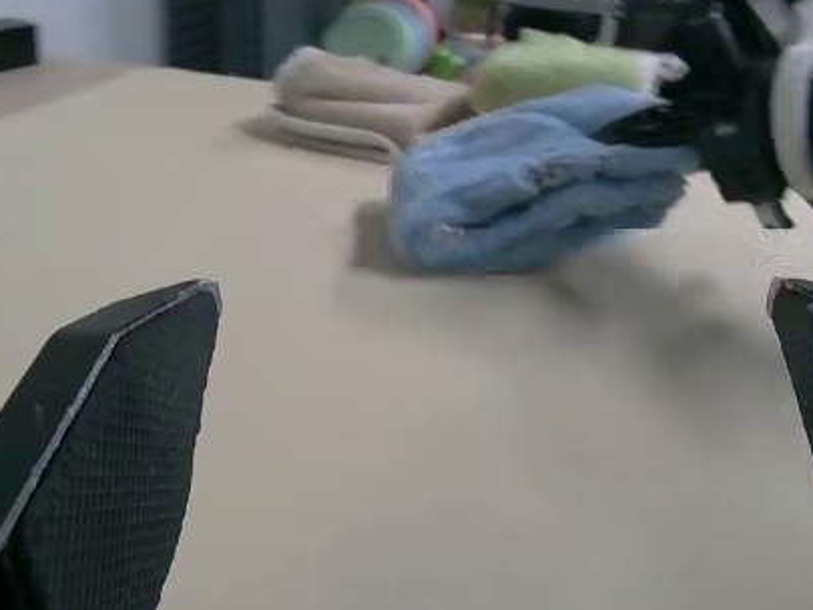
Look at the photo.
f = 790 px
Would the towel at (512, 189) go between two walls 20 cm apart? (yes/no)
yes
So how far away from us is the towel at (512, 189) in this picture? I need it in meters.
approximately 0.365 m
